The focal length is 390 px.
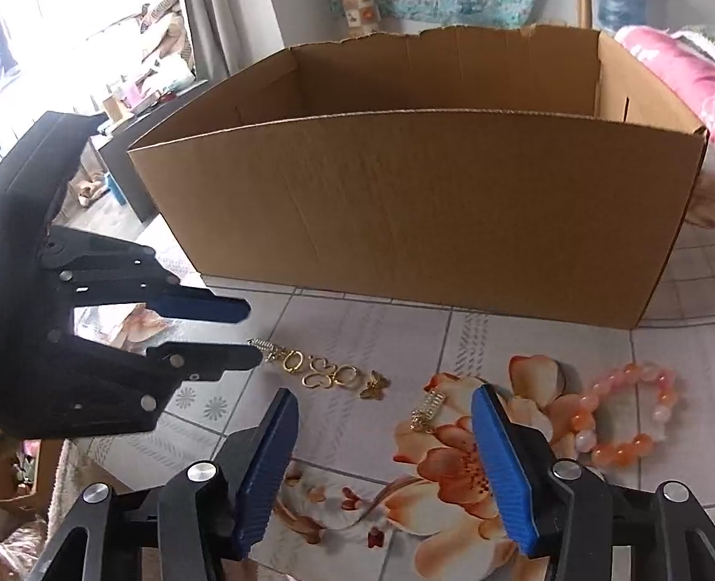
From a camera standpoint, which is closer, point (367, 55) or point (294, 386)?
point (294, 386)

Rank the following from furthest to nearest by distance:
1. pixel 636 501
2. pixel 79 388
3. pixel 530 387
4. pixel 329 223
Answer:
pixel 329 223
pixel 530 387
pixel 79 388
pixel 636 501

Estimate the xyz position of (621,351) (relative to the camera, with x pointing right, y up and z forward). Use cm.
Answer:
(13.1, -3.0, 15.7)

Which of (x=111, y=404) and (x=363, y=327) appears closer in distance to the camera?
(x=111, y=404)

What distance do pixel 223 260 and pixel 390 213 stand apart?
0.137m

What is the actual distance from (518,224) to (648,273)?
66 millimetres

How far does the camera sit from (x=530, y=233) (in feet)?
0.479

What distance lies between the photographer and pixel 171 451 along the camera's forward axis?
0.182m

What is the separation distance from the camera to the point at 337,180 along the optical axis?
163 mm

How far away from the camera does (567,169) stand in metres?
0.117

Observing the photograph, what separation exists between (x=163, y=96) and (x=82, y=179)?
3.828 feet

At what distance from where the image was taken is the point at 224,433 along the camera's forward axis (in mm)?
184

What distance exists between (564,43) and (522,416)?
289 millimetres

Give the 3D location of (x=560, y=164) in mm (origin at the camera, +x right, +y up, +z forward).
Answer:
(70, 45, 117)

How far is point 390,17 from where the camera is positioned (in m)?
1.737

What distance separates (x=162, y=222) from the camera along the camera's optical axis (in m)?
0.364

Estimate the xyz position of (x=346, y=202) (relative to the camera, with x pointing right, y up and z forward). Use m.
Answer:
(-0.005, 0.040, 0.172)

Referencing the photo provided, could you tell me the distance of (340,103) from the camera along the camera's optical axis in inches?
14.11

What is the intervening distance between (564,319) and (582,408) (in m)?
0.052

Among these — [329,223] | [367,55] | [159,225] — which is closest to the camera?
[329,223]

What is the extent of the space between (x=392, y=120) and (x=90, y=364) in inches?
6.20

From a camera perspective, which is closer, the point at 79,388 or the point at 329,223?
the point at 79,388

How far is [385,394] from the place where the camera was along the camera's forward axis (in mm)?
179
